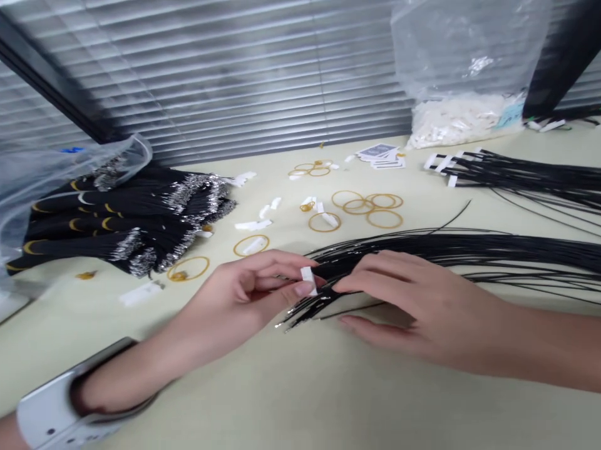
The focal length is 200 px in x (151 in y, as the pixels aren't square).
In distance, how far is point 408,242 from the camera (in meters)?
0.204

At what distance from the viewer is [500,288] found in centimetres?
15.0

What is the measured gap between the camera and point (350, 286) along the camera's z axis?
0.443ft

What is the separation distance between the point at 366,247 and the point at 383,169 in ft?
0.758

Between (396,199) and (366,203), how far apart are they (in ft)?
0.142

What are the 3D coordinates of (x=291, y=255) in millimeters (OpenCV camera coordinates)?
(-7, 33, 161)

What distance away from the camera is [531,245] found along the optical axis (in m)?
0.175

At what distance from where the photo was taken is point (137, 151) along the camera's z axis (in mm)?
353

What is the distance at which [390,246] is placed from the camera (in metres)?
0.206

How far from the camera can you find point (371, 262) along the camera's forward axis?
142 mm

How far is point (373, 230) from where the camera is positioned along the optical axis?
0.767 ft

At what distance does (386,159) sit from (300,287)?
35.9cm

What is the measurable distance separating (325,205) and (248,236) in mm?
123

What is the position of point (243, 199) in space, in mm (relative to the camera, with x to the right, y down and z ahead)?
(-97, -59, 348)

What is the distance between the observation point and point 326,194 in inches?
12.21

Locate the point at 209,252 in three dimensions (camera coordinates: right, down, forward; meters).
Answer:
(-0.112, 0.045, 0.256)
